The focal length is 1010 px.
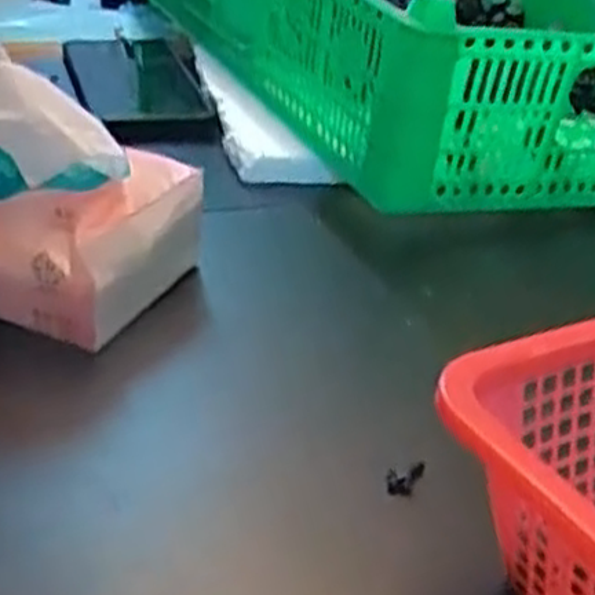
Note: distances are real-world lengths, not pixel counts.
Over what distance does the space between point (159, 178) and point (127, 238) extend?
38 millimetres

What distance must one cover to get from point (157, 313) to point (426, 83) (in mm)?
177

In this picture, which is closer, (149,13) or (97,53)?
(97,53)

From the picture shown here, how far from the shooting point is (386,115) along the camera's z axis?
20.78 inches

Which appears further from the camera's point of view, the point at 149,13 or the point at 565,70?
the point at 149,13

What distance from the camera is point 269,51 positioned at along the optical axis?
671mm

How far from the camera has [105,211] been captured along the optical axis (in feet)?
1.42

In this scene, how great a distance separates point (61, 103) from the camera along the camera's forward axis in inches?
16.27

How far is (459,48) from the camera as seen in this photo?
0.50 meters

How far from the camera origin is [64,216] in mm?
422

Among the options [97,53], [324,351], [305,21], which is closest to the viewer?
[324,351]

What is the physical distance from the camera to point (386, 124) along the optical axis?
531 millimetres

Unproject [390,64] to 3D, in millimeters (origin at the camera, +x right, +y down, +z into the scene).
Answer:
(47, -118, 512)

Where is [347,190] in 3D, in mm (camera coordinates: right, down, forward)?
(29, -62, 592)

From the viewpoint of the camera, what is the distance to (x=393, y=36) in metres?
0.50

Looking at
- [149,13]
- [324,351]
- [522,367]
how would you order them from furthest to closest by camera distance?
[149,13] > [324,351] > [522,367]

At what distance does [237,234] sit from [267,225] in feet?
0.06

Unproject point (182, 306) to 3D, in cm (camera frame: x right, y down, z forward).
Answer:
(-5.3, 0.4, 47.0)

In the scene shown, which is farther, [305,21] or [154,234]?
[305,21]

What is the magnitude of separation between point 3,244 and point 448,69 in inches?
9.12

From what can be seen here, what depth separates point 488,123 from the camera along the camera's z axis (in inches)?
21.44

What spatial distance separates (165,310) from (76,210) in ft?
0.21

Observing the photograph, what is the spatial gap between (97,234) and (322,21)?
0.24m
